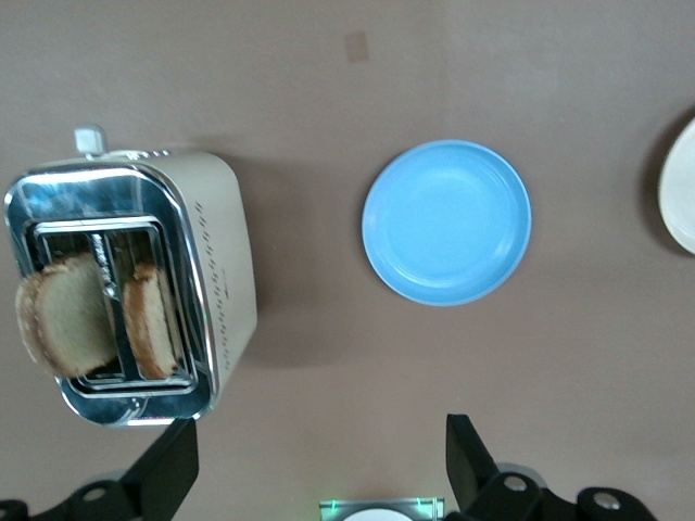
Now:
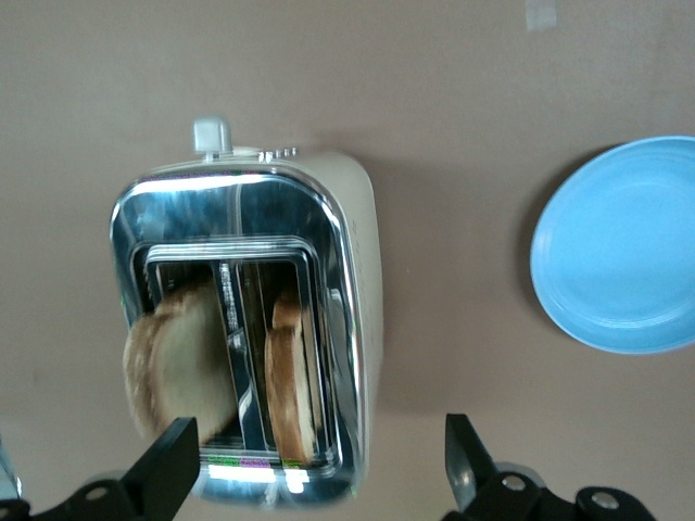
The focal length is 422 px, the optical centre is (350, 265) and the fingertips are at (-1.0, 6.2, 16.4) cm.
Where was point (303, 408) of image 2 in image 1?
[155, 333]
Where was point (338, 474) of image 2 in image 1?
[196, 391]
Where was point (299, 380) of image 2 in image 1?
[151, 313]
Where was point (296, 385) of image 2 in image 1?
[147, 315]
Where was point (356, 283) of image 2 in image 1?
[197, 246]
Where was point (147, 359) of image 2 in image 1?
[34, 301]
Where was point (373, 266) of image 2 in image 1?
[231, 240]
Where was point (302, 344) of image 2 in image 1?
[158, 291]
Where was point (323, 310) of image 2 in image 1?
[173, 266]
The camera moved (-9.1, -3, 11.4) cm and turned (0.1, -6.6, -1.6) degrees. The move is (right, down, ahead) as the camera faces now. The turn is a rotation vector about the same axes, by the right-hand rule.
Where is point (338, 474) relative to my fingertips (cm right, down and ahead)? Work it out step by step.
Match in image 1: (196, 391)
Lens distortion: small
Without the rotation = (196, 391) rotated by (-0.1, 6.6, 1.6) degrees = (246, 384)
Disparity in x = 246 - 338 = -92 px
Pixels from centre = 246 - 350 = -104 px
Depth = (focal length · move right - pixels from centre · move ahead) / disparity = (422 · (-9.1) - (-104) · 11.4) / (-92) = (-3840.2 - (-1185.6)) / (-92) = -2654.6 / (-92) = 28.9 cm
Right of the camera ≈ -0.9 cm
Down from the camera ≈ 14.4 cm
From the fingertips = (right, down, depth) - fingertips = (-0.9, 14.4, 28.9) - (-1.0, 6.2, 16.4) = (0.1, 8.2, 12.5) cm
Would the fingertips close on that exact spot? no
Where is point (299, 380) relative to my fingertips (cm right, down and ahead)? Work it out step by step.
Match in image 1: (151, 313)
Lens distortion: small
Without the rotation = (151, 313) rotated by (-0.1, 6.6, 1.6) degrees = (206, 307)
Disparity in x = 206 - 299 = -93 px
Pixels from centre = 206 - 350 = -144 px
Depth = (focal length · move right - pixels from centre · move ahead) / disparity = (422 · (-9.1) - (-144) · 11.4) / (-93) = (-3840.2 - (-1641.6)) / (-93) = -2198.6 / (-93) = 23.6 cm
Right of the camera = (x - centre x) · depth / focal length = (299 - 350) · 23.6 / 422 = -2.9 cm
Down from the camera = (y - centre y) · depth / focal length = (380 - 265) · 23.6 / 422 = 6.4 cm
From the fingertips = (right, down, depth) - fingertips = (-2.9, 6.4, 23.6) - (-1.0, 6.2, 16.4) = (-1.9, 0.2, 7.2) cm
Would the fingertips close on that exact spot? no
